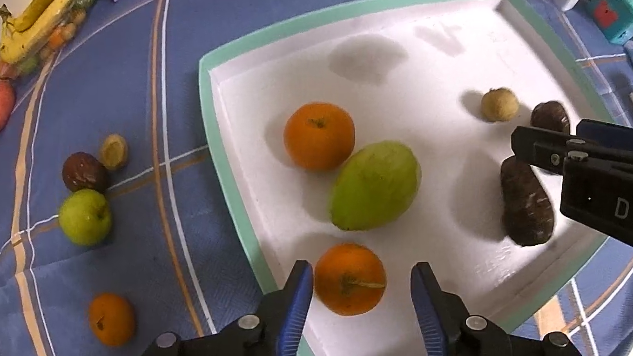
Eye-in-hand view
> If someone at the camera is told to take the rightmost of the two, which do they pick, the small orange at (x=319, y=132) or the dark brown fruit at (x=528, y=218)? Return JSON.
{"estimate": "the dark brown fruit"}
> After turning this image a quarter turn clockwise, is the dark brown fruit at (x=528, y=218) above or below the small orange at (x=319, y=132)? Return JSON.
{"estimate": "below"}
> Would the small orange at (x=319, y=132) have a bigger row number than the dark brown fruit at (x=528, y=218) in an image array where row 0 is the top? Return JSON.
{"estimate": "no"}
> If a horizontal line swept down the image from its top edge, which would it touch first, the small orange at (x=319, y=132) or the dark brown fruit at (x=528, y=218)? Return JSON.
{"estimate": "the small orange"}
